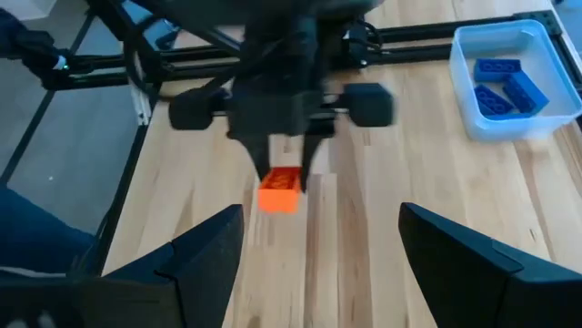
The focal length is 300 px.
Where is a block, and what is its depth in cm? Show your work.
Position in the image: (279, 189)
Endpoints: (259, 190), (299, 190)
Size in the image = 299 − 259 = 40 px
Real size ≈ 3.7 cm
Depth = focal length × real size / size in the image = 300 × 3.7 / 40 = 27.8 cm
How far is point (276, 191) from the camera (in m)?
0.27
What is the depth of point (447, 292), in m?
0.08
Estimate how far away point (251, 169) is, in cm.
49.7
